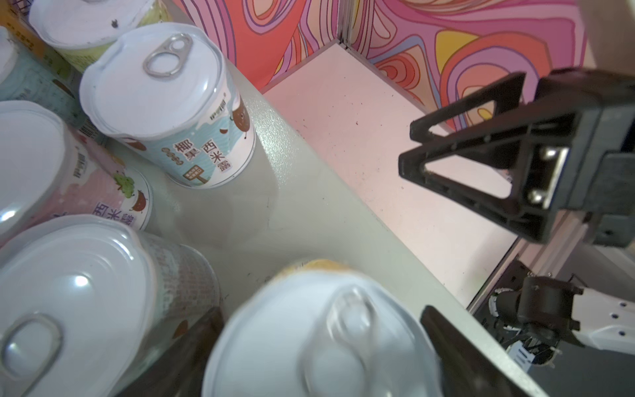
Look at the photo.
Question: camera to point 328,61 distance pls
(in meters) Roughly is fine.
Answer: About 0.69 meters

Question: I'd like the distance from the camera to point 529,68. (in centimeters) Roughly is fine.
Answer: About 44 centimeters

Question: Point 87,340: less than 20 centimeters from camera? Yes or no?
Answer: Yes

